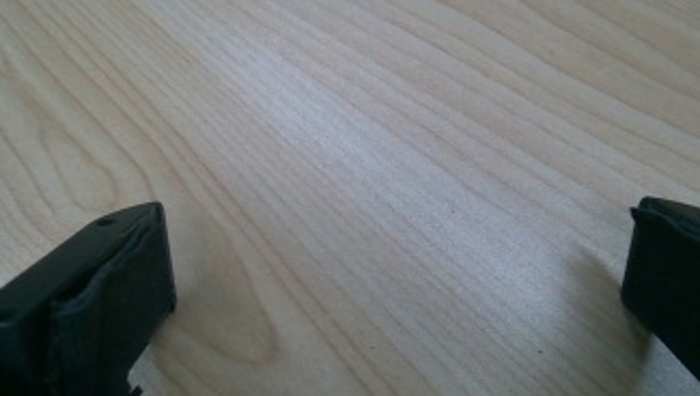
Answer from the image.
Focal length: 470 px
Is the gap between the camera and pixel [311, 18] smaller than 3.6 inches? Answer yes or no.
No.
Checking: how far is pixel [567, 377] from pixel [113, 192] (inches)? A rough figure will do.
Approximately 4 inches.
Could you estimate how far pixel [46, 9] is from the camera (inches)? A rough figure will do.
Approximately 5 inches.
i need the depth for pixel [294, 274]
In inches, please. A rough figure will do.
Approximately 4 inches.
